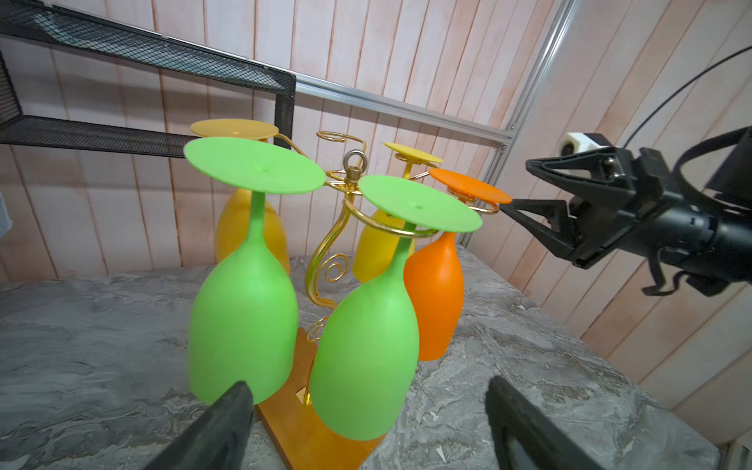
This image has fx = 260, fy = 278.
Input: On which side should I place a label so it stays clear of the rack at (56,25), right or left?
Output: right
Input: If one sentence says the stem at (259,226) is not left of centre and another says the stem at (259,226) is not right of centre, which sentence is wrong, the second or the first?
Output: the first
